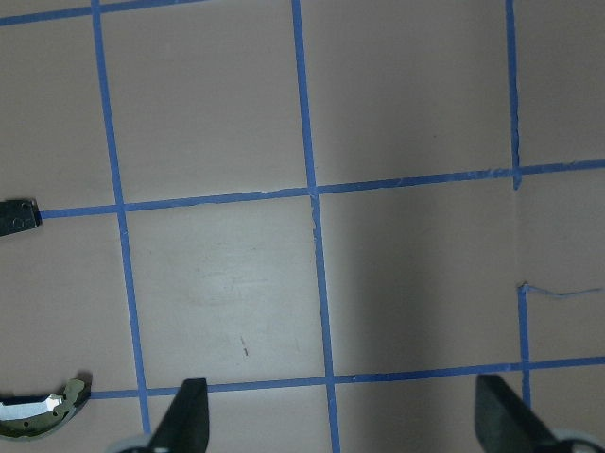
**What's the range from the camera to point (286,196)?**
20.8 inches

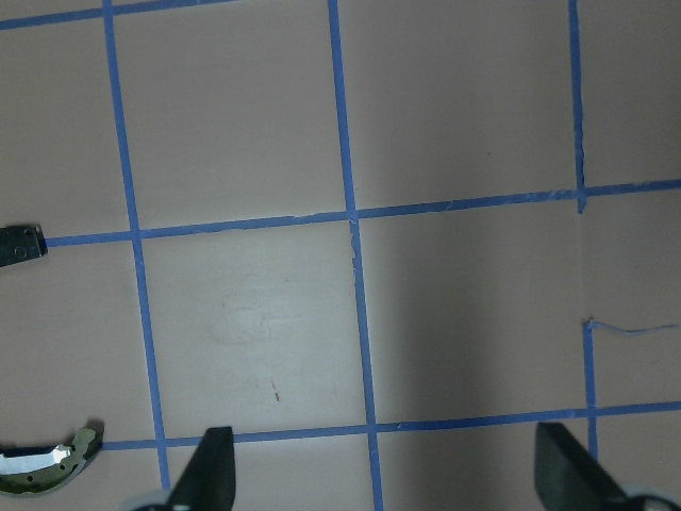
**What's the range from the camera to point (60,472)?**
21.4 inches

